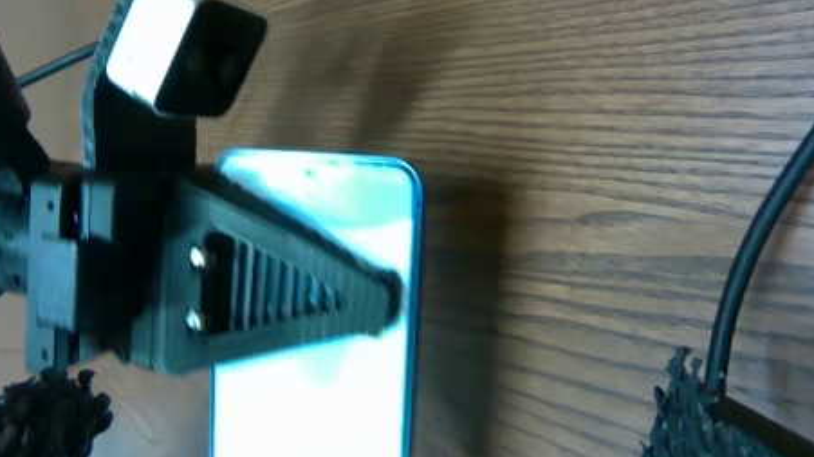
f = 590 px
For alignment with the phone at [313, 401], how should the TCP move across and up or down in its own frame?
0.022 meters left, 0.077 meters down
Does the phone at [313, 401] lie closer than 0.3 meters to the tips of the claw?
yes
